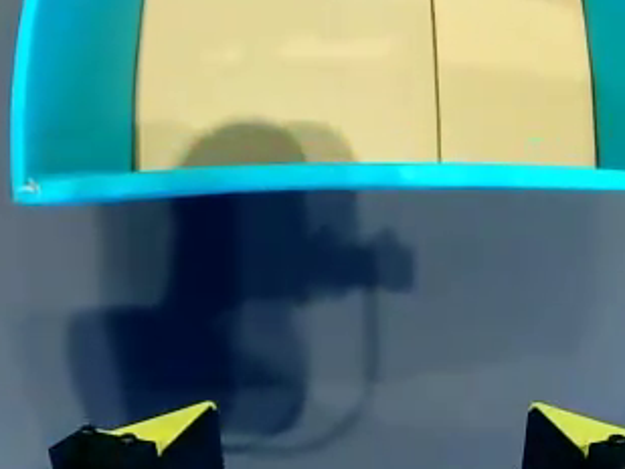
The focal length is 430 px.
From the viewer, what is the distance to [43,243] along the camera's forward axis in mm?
282

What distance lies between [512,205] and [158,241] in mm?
262

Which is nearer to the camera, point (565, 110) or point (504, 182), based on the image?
point (504, 182)

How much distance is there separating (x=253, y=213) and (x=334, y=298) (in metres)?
0.082

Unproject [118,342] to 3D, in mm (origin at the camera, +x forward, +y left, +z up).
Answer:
(294, 149, -79)

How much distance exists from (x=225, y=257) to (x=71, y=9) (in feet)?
0.619

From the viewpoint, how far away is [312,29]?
0.901 ft

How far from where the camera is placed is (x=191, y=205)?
28.7 cm

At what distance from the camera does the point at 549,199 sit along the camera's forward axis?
0.301 m

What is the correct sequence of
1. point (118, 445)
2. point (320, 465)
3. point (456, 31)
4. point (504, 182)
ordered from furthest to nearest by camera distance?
point (320, 465) → point (456, 31) → point (504, 182) → point (118, 445)

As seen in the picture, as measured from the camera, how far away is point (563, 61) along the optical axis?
0.284 meters

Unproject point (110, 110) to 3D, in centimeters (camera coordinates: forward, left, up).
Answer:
(23.0, 12.4, 7.4)

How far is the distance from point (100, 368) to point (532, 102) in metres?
0.395

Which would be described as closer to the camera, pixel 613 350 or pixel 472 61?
pixel 472 61

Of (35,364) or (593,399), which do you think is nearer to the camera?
(35,364)

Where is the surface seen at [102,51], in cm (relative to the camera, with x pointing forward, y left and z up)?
(20.7, 12.3, 10.3)

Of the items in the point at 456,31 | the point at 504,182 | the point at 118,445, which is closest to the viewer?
the point at 118,445

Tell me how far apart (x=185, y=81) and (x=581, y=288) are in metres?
0.354

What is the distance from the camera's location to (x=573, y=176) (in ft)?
0.504

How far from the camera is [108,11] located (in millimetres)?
206

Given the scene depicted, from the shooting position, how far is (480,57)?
282mm

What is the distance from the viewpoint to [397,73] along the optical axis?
0.281m

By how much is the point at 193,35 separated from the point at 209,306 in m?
0.191
